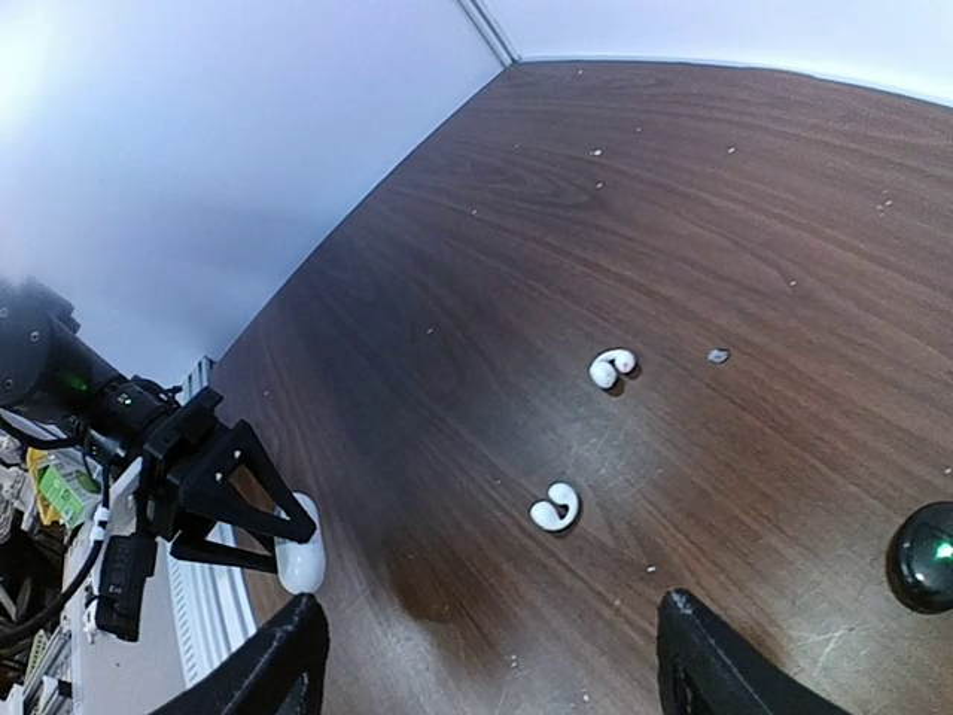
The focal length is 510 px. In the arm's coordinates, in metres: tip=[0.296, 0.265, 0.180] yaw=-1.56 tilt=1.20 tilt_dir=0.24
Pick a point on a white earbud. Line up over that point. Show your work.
White earbud: at (544, 514)
Where the gripper would land: (672, 665)
Error right in the image: about -0.057 m
Error up in the image: about 0.094 m
Image right, in the arm's axes = (cos(yaw), sin(yaw)) = (cos(-1.56), sin(-1.56)) = (0.011, -1.000)
Image up, in the arm's axes = (-sin(yaw), cos(yaw)) = (1.000, 0.011)
Move = error right * image right + error up * image up = -0.057 * (0.011, -1.000) + 0.094 * (1.000, 0.011) = (0.093, 0.058) m
Goal = tip + move = (0.296, 0.265) + (0.093, 0.058) = (0.389, 0.323) m
Distance to move = sqrt(0.093^2 + 0.058^2) = 0.110 m
Lined up before the move (within 0.02 m)? 0.110 >= 0.02, so no
